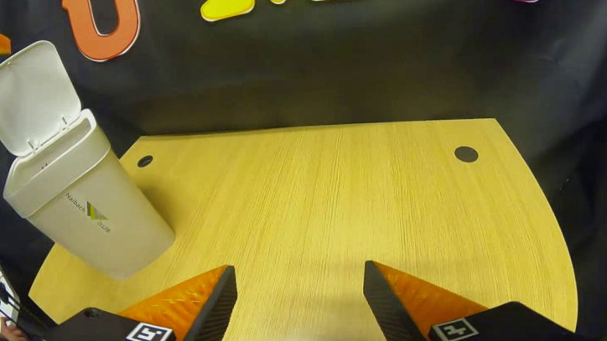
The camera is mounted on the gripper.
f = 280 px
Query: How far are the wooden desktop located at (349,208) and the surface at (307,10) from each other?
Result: 42.2 cm
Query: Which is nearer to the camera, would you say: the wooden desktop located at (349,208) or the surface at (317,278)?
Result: the surface at (317,278)
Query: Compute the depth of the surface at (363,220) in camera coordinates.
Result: 44.5 cm
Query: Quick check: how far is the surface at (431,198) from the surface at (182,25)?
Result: 64.6 cm
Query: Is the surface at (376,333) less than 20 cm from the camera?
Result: no
